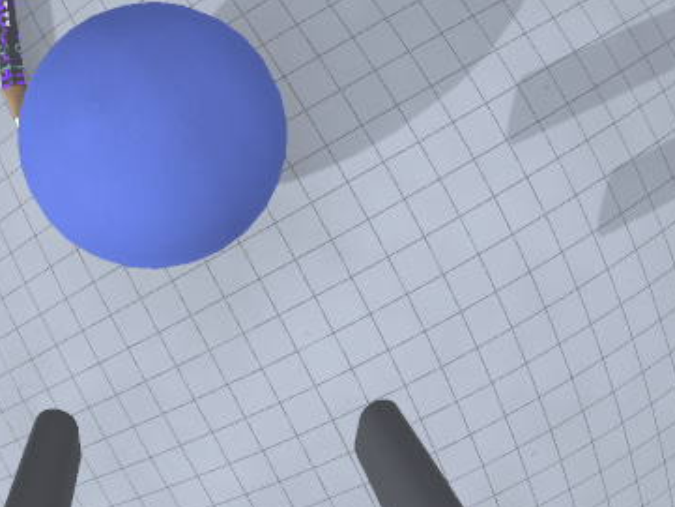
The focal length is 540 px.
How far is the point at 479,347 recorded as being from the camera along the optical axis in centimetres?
15.0

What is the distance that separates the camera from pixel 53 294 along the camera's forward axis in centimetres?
15.2

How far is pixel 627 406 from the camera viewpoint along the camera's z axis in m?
0.150

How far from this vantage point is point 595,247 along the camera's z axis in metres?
0.148

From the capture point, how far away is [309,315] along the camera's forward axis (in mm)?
150

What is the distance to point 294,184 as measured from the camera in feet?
0.488

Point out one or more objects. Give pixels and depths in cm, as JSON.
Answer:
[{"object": "ball", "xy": [152, 135], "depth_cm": 8.9}]

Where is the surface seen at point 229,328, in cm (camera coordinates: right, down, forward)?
(-3.1, 2.2, 15.1)

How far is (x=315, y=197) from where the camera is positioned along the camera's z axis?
0.488 feet

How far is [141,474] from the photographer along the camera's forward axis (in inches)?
6.07

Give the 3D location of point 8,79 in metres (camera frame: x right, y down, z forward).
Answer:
(-0.100, -0.057, 0.140)

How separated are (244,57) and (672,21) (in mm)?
141
